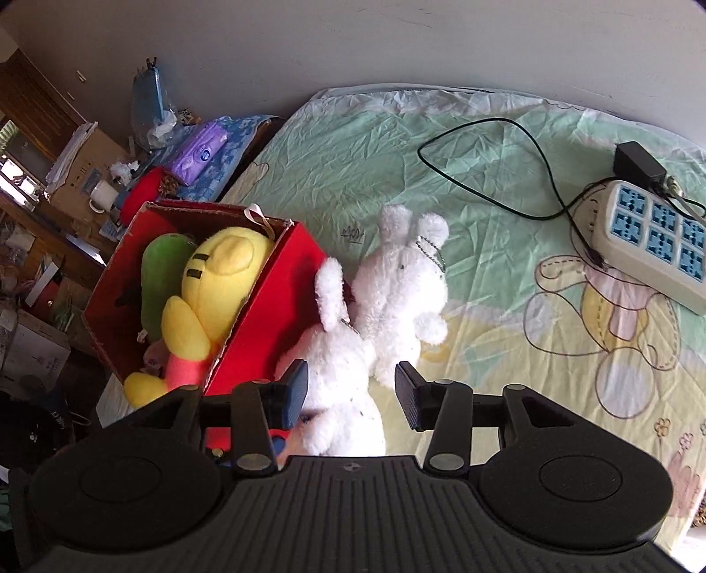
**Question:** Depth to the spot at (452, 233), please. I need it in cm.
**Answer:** 33.9 cm.

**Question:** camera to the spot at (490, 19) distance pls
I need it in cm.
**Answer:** 31.1 cm.

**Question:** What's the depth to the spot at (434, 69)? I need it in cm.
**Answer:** 44.5 cm.

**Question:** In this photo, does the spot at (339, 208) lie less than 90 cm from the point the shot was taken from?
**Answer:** Yes.

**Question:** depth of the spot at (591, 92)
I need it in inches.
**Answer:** 12.4 in.

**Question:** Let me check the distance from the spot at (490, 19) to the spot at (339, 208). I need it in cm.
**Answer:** 35.6 cm.

